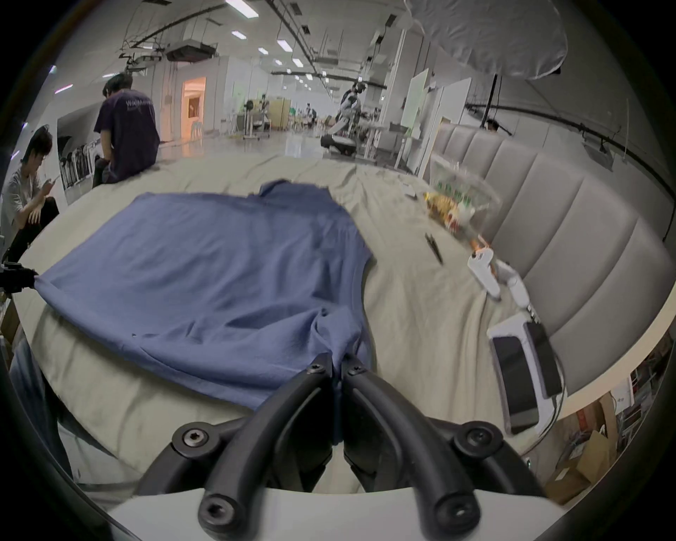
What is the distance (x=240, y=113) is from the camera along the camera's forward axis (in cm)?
450.7

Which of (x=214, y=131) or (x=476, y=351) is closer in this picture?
(x=476, y=351)

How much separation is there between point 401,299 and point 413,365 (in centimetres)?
10.1

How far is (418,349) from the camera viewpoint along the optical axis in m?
0.225

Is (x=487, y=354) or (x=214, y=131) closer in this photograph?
(x=487, y=354)

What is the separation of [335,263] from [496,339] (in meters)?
0.290

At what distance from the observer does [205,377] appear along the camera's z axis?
142 mm

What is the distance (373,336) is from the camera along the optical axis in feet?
0.757

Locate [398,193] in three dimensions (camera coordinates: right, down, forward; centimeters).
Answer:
(21.0, -26.7, 64.4)

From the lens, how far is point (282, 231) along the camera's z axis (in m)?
0.352

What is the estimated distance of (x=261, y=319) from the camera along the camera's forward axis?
0.710ft

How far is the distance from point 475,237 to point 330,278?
41.9 centimetres

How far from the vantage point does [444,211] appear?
0.482 meters

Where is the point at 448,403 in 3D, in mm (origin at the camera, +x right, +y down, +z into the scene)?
(125, 152, 173)

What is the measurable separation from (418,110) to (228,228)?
3.987m

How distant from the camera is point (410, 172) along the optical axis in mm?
3330

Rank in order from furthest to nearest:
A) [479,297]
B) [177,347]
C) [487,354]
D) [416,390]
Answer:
[479,297]
[487,354]
[416,390]
[177,347]

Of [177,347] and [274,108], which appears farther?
[274,108]

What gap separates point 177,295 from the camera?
212 millimetres

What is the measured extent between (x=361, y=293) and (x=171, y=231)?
14.81 inches

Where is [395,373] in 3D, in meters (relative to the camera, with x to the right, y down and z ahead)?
(0.063, 0.115, 0.198)

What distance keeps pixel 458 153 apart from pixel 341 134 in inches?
141.35

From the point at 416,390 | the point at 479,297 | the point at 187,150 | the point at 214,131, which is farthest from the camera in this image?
the point at 214,131
